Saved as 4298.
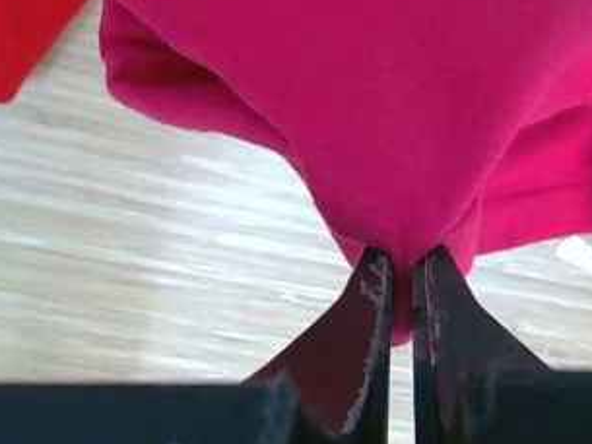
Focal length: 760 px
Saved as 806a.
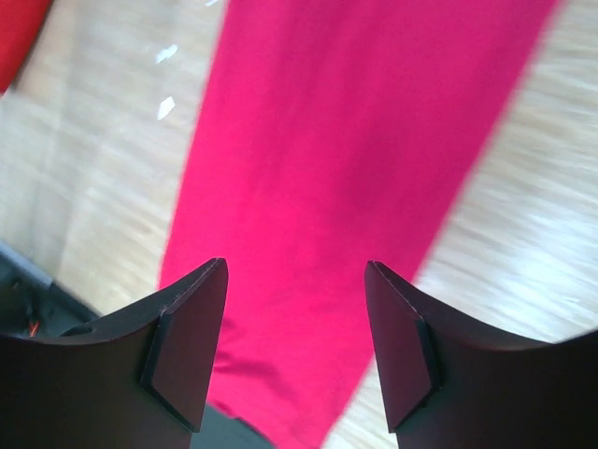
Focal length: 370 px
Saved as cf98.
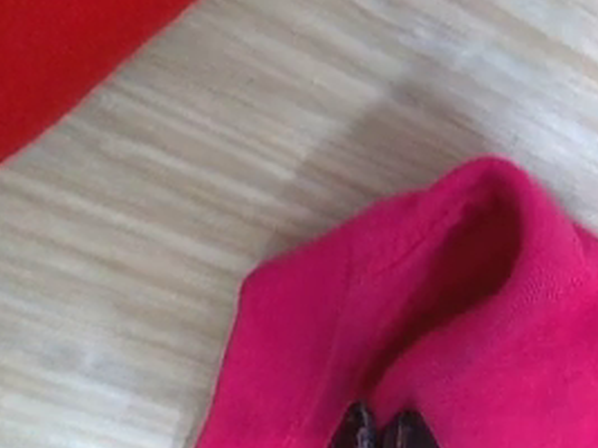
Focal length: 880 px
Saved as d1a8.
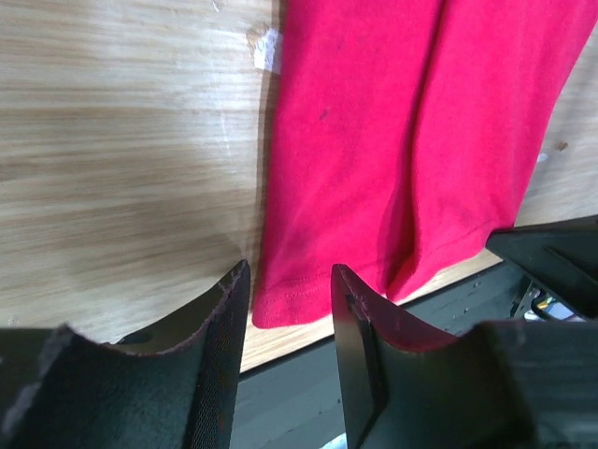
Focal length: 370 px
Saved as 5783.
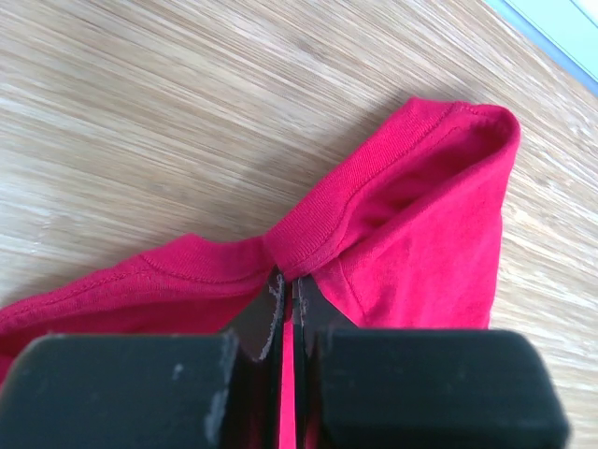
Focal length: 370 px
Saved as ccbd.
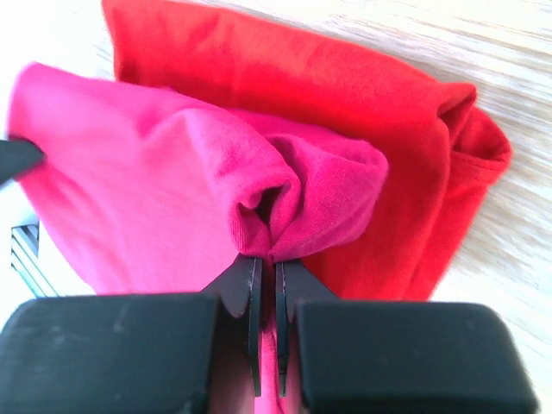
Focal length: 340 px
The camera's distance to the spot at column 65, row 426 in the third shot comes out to 15 centimeters.
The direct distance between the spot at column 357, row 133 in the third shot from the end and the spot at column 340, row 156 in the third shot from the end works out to 1 centimeter.
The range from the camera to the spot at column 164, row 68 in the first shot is 22 centimeters.
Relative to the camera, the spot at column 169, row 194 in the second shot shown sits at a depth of 31 centimeters.
